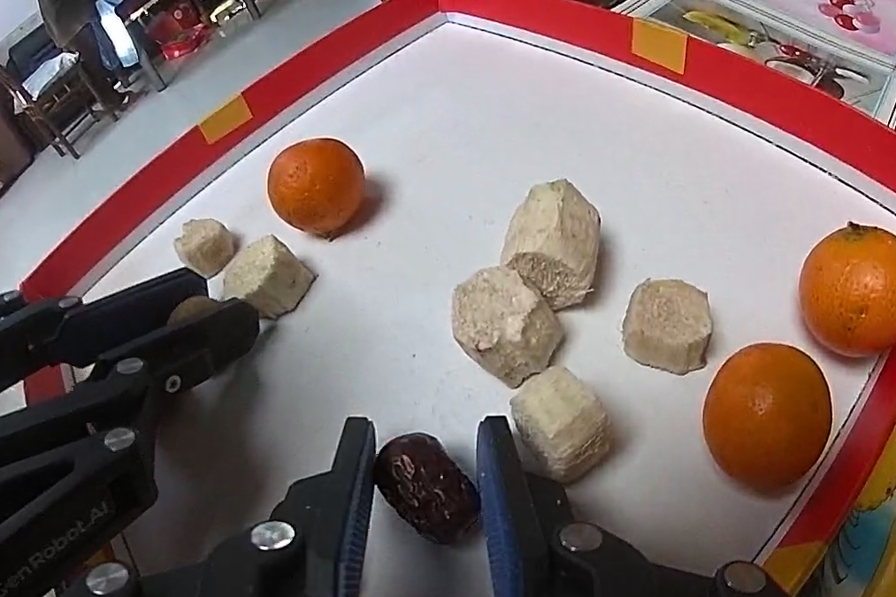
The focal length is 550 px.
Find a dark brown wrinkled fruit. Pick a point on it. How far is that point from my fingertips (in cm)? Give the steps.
Where the fingertips would meet: at (426, 449), depth ≈ 12.9 cm
Dark brown wrinkled fruit: at (425, 487), depth ≈ 11.5 cm
Forward = object depth − fingertip depth = 11.5 − 12.9 = -1.4 cm
Right of the fingertips ≈ 0.0 cm
Down from the fingertips ≈ 0.5 cm
Distance = √(forward² + right² + down²) = √((-1.4)² + 0.0² + 0.5²) = 1.5 cm
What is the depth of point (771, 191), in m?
0.150
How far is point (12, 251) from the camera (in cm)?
233.8
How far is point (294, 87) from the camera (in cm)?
24.5
